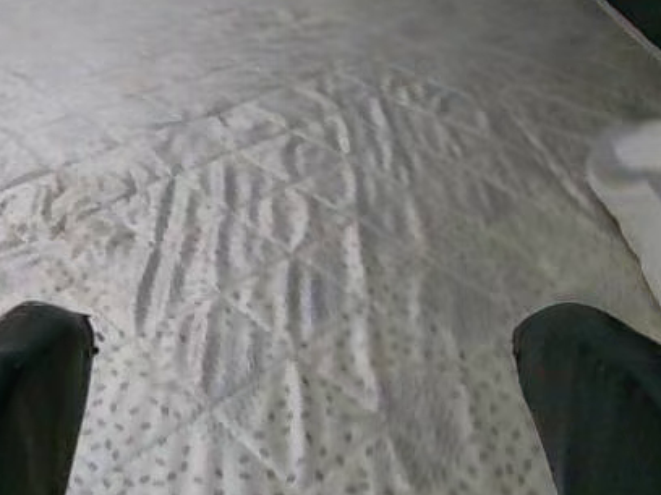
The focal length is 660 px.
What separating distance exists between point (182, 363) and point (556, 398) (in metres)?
0.485

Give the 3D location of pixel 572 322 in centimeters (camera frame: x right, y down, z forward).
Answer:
(3.3, 1.0, 9.4)

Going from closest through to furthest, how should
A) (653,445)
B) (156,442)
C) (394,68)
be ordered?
(653,445), (156,442), (394,68)

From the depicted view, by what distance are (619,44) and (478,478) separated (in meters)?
0.953

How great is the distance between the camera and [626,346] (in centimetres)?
8.5

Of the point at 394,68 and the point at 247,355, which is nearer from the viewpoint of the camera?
the point at 247,355

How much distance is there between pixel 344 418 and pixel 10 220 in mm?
410

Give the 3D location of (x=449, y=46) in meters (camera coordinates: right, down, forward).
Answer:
(0.193, -0.332, 1.142)

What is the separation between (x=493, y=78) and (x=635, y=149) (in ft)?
1.187

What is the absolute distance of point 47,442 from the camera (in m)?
0.079

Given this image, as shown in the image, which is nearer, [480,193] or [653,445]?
[653,445]

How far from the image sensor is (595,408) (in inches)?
3.38

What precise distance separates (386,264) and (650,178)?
276 mm

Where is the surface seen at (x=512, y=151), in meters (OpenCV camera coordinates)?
(0.232, -0.123, 0.894)

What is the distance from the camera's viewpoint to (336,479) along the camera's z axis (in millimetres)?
481

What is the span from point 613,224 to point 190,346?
0.509 metres

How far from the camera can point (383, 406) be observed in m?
0.540

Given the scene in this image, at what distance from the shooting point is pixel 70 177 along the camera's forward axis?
73.8 cm

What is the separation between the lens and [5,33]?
3.348 feet

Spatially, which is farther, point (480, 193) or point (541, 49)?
point (541, 49)

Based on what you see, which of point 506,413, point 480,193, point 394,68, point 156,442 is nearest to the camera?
point 156,442

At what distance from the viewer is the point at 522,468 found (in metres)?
0.514

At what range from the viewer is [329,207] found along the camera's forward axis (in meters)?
0.750
